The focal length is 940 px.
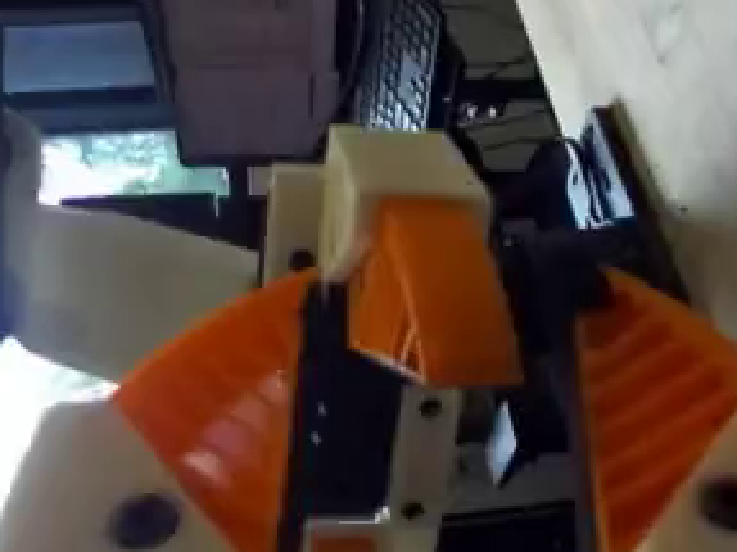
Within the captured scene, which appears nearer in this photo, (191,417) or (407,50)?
(191,417)

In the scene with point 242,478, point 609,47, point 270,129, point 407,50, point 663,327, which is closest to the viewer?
point 242,478

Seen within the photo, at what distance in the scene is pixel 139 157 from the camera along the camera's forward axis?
9.200 feet

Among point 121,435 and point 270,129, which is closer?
point 121,435

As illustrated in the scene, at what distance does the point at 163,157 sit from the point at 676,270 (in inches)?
98.85

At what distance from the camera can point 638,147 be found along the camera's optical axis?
46.7 centimetres

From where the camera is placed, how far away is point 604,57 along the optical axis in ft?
1.640

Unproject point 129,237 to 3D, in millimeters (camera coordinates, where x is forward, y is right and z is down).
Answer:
(331, -83, -13)

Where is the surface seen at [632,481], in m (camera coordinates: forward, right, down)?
(0.118, 0.034, 0.026)

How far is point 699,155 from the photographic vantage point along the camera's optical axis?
40.2cm

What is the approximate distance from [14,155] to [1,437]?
2.295m

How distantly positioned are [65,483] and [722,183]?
0.328 meters

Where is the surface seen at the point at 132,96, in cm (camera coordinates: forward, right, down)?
(274.0, -67.8, -51.9)

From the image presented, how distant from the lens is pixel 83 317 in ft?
1.096

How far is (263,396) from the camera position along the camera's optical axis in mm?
134

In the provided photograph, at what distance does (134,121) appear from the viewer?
2763 millimetres

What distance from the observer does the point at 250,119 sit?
122.8cm

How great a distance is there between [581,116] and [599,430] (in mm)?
436

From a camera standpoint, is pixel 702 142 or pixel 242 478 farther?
pixel 702 142

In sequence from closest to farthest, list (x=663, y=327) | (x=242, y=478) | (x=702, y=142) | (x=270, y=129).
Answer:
(x=242, y=478), (x=663, y=327), (x=702, y=142), (x=270, y=129)

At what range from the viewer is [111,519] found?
0.115 m
